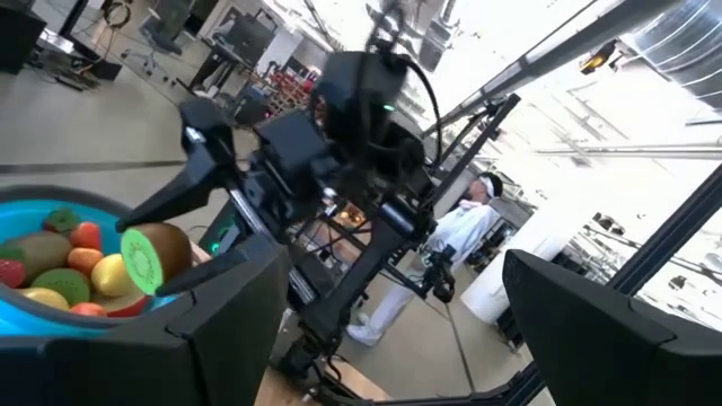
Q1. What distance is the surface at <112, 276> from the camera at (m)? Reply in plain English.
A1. Roughly 0.37 m.

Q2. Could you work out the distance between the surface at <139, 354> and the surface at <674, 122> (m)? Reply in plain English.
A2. Just about 3.98 m.

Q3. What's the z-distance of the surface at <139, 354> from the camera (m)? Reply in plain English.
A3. Estimated at 0.05 m.

